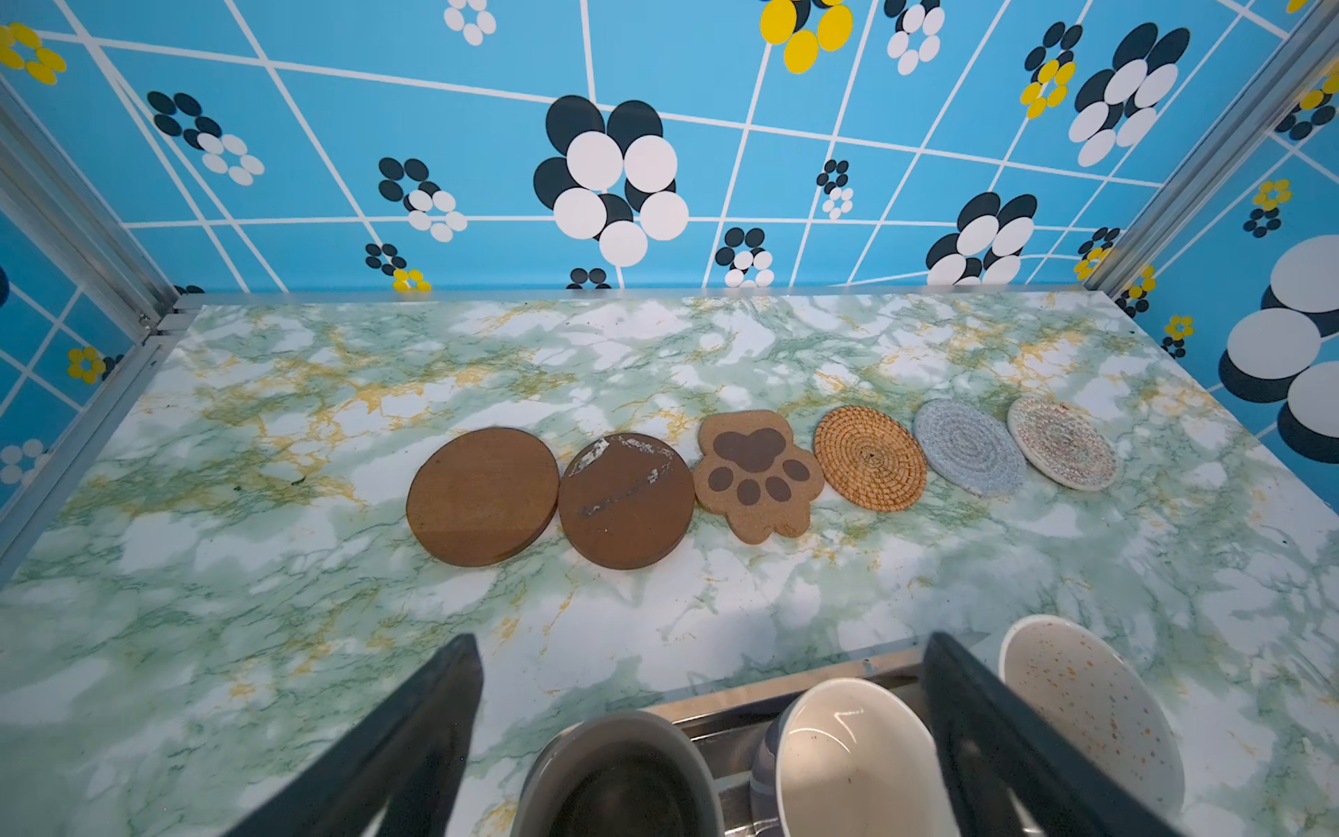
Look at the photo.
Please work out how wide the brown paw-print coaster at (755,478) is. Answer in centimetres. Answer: 11.5 cm
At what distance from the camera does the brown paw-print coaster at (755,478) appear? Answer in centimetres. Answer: 40.8 cm
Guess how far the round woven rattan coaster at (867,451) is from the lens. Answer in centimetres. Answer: 44.3 cm
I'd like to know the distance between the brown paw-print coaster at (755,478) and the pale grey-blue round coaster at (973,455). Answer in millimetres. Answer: 221 mm
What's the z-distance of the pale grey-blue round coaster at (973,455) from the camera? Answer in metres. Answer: 0.454 m
